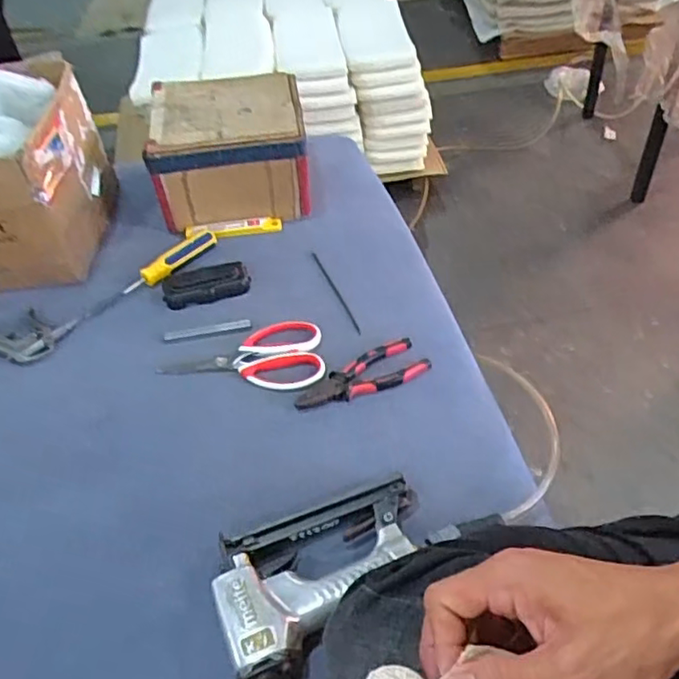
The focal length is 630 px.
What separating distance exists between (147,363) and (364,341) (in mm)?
255

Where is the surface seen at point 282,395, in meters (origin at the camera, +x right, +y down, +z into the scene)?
(-0.062, 0.061, 0.699)

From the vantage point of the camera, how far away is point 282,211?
0.929 metres

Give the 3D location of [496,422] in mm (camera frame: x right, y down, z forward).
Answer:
(166, 88, 673)

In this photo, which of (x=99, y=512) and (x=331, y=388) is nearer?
(x=99, y=512)

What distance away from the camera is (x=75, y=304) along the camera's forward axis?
0.816 metres

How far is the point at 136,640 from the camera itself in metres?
0.533

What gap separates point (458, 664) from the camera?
1.011ft

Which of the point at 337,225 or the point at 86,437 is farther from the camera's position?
the point at 337,225

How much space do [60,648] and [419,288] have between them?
0.564m

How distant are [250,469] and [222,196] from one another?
0.431 meters

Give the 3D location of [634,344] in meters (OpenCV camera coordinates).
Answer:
(0.835, 0.015, 1.796)

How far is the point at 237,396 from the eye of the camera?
2.296 ft

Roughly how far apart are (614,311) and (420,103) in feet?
2.949

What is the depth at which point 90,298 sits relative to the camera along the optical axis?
32.61 inches

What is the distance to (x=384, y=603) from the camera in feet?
1.415

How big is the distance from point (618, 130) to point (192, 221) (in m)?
2.147

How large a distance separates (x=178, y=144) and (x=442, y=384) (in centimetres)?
47.5

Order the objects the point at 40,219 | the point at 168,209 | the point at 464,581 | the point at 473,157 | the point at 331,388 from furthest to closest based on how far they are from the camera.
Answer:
the point at 473,157, the point at 168,209, the point at 40,219, the point at 331,388, the point at 464,581

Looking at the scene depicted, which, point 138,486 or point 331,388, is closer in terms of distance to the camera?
point 138,486

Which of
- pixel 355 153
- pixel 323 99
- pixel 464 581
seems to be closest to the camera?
pixel 464 581

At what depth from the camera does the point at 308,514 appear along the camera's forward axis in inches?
22.44

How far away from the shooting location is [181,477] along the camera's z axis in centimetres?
62.6
